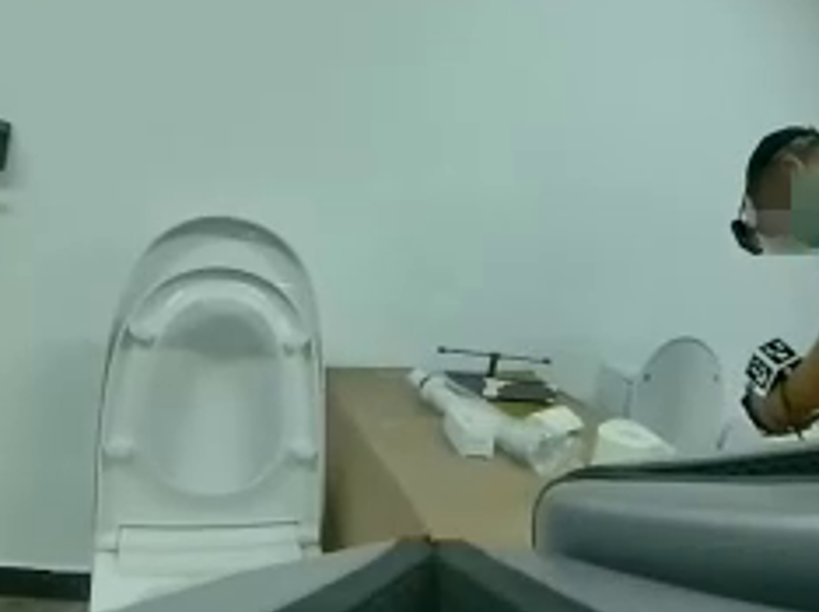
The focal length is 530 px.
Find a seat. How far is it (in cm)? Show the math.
Location: (208, 393)
Edges: (99, 414), (323, 414)
Size in the image = 323 - 99 = 224 px
Real size ~ 37.0 cm
Distance from the camera = focal length * real size / size in the image = 530 * 37.0 / 224 = 87.5 cm
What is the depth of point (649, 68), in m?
1.474
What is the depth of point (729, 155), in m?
1.648
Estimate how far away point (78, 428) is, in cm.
103.2
